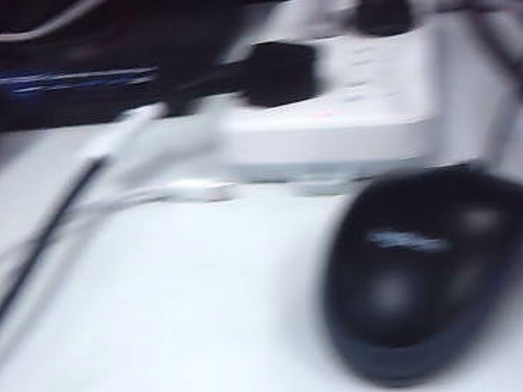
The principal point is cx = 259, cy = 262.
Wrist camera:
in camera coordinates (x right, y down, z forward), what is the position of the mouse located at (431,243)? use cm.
[4.9, -0.5, 18.5]

